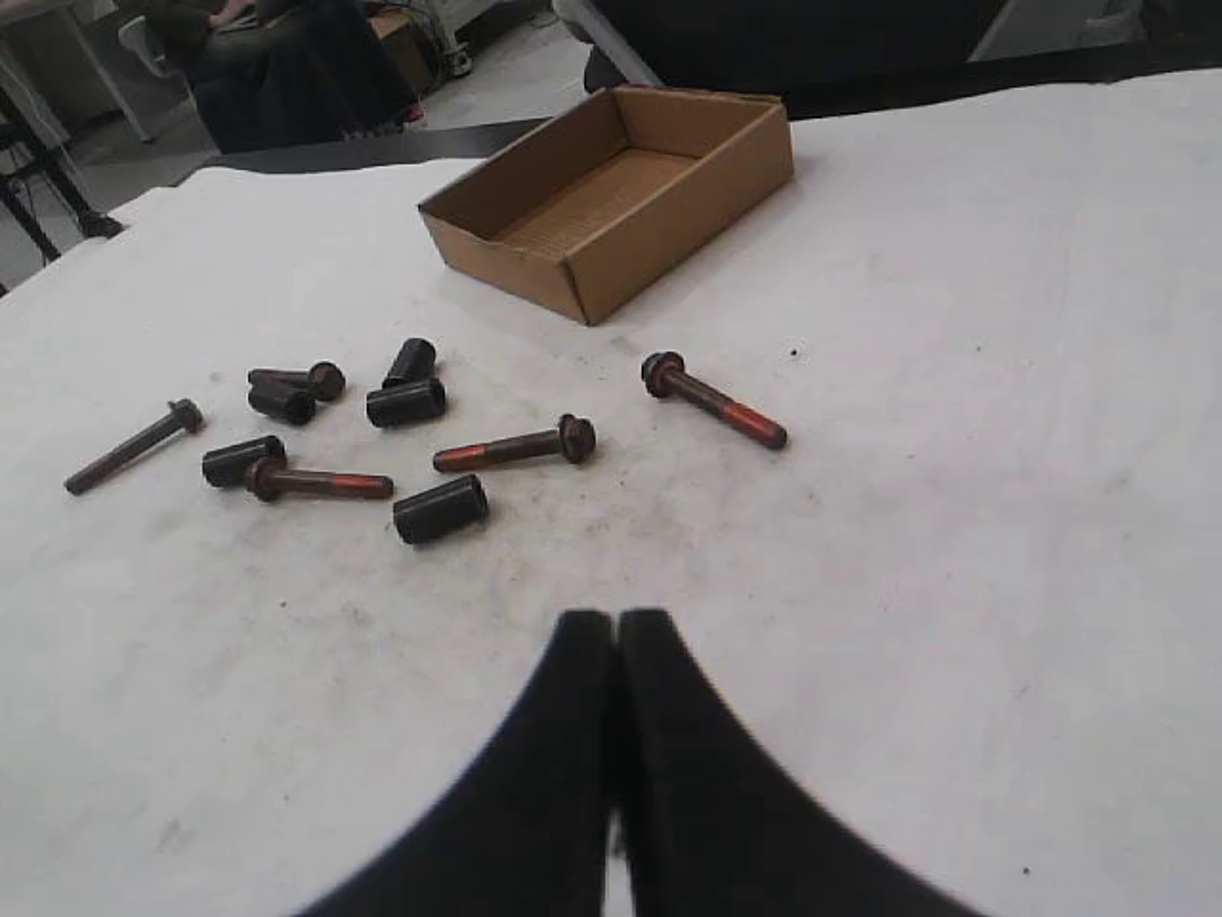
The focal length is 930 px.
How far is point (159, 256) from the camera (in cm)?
68.2
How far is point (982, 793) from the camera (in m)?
0.24
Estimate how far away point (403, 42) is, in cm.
315.6
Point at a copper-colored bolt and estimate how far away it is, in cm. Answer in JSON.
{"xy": [270, 478], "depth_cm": 41.7}
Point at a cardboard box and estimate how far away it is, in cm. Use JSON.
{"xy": [583, 211], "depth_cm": 55.1}
